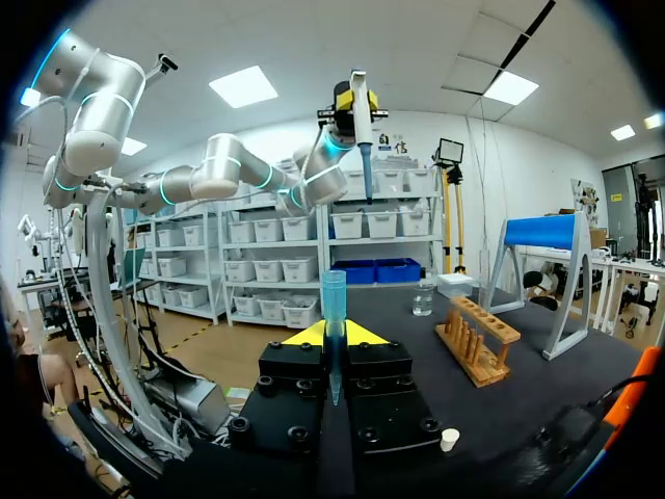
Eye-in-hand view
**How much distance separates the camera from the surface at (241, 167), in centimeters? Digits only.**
61.0

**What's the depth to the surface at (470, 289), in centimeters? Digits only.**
68.3

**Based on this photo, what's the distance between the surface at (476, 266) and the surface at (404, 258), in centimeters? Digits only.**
99.8

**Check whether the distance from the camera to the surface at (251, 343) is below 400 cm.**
yes

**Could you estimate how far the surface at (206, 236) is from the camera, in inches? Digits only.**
87.2

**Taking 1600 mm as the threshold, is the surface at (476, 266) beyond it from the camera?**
yes

